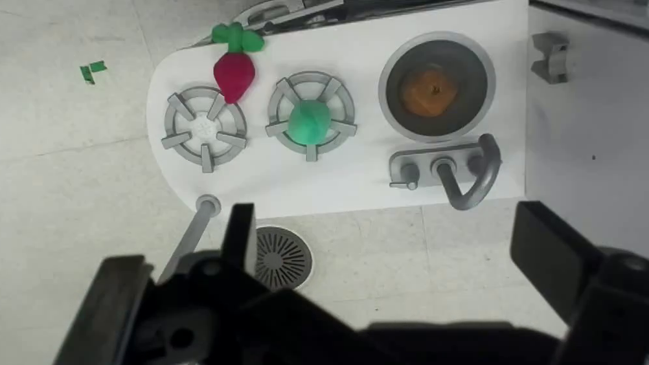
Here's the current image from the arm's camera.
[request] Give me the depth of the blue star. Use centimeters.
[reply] not in view
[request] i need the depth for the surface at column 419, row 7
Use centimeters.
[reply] 68.8 cm
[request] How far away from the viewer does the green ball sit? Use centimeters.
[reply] 64.4 cm
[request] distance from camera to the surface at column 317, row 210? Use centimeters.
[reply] 78.7 cm
